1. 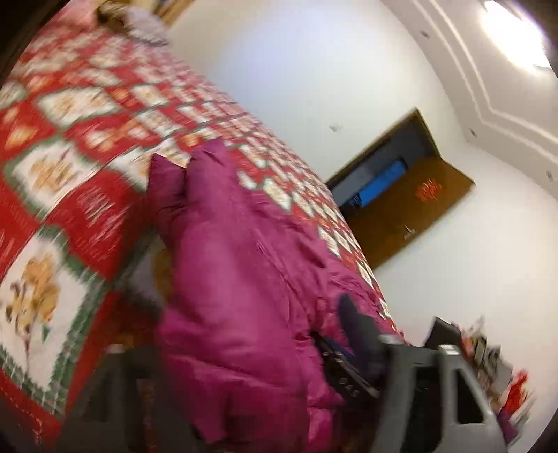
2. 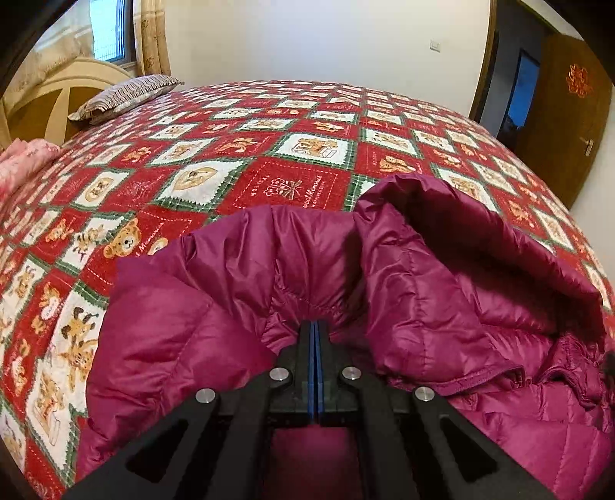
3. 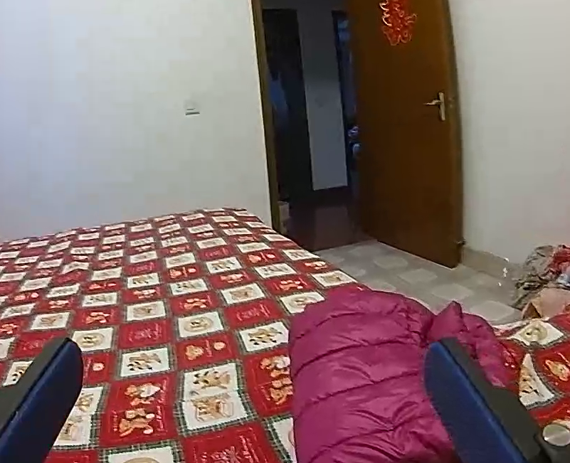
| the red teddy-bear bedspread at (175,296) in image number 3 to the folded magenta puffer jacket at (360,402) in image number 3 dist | 0.57 m. |
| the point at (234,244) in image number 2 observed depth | 0.12 m. |
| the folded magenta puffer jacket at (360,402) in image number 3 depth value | 0.40 m. |
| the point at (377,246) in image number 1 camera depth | 2.47 m. |
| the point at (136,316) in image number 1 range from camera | 0.11 m. |
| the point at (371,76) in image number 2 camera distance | 1.35 m. |
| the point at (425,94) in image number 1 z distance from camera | 1.76 m. |
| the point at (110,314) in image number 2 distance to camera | 0.08 m. |
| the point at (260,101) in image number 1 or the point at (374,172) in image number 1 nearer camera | The point at (260,101) in image number 1. |
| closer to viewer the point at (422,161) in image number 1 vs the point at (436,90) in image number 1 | The point at (436,90) in image number 1. |
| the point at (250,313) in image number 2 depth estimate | 0.11 m. |
